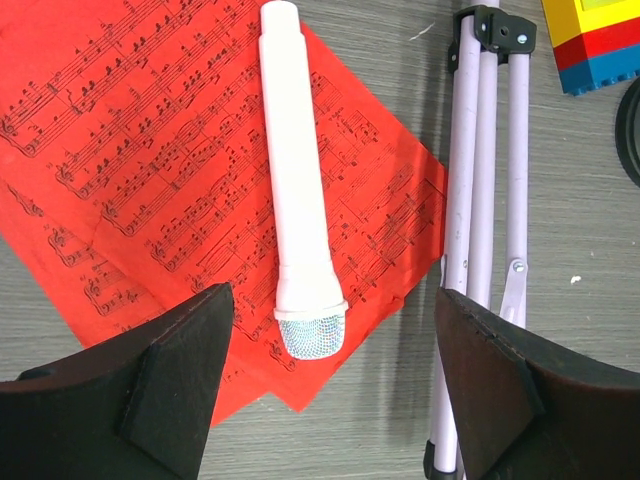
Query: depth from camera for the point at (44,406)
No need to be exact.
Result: The point at (44,406) lies at roughly 2 in from the camera.
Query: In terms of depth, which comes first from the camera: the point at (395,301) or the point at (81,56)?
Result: For the point at (395,301) versus the point at (81,56), closer to the camera is the point at (81,56).
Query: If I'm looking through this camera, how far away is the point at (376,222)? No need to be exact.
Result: The range from the camera to the point at (376,222) is 13 in.
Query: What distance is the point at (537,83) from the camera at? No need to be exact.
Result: The point at (537,83) is at a depth of 13 in.
